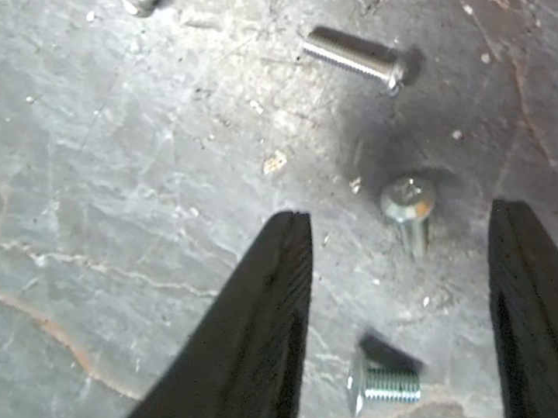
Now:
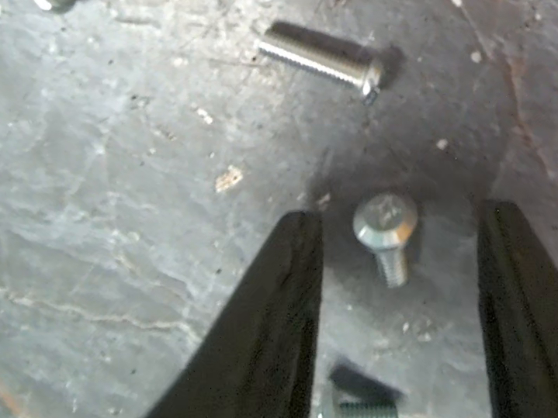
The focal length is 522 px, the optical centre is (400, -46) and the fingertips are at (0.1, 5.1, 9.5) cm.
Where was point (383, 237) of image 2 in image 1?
[405, 212]
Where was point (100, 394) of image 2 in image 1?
[159, 355]
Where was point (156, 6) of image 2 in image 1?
[219, 13]
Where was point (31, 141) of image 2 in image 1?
[112, 127]
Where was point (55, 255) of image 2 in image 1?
[127, 227]
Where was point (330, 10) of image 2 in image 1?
[362, 17]
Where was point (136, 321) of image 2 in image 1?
[193, 289]
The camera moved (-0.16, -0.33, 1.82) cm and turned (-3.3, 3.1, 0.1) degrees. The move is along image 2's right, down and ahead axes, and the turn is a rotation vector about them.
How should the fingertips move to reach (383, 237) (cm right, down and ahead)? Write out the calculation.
In image 1: (405, 212)
Lens distortion: small
Corrected for the turn = (405, 212) rotated by (3.3, -3.1, -0.1) degrees = (377, 176)
Parallax in y = 176 − 237 = -61 px
Pixels from centre = 176 − (-46) = 222 px
Depth = (focal length × move down − pixels from centre × move ahead) / parallax = (522 × (-0.33) − 222 × 1.82) / (-61) = (-172.26 − 404.04) / (-61) = -576.3 / (-61) = 9.4 cm
Right of the camera ≈ -0.3 cm
Down from the camera ≈ 4.8 cm
From the fingertips = (right, down, depth) − fingertips = (-0.3, 4.8, 9.4) − (0.1, 5.1, 9.5) = (-0.4, -0.3, -0.1) cm
Is that point where the fingertips would close? yes
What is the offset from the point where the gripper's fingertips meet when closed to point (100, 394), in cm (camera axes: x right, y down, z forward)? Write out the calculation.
In image 1: (159, 355)
Lens distortion: small
Corrected for the turn = (159, 355) rotated by (3.3, -3.1, -0.1) degrees = (135, 319)
Parallax in y = 319 − 394 = -75 px
Pixels from centre = 319 − (-46) = 365 px
Depth = (focal length × move down − pixels from centre × move ahead) / parallax = (522 × (-0.33) − 365 × 1.82) / (-75) = (-172.26 − 664.3) / (-75) = -836.56 / (-75) = 11.2 cm
Right of the camera ≈ -6.5 cm
Down from the camera ≈ 8.9 cm
From the fingertips = (right, down, depth) − fingertips = (-6.5, 8.9, 11.2) − (0.1, 5.1, 9.5) = (-6.6, 3.8, 1.7) cm
Is that point where the fingertips would close? no
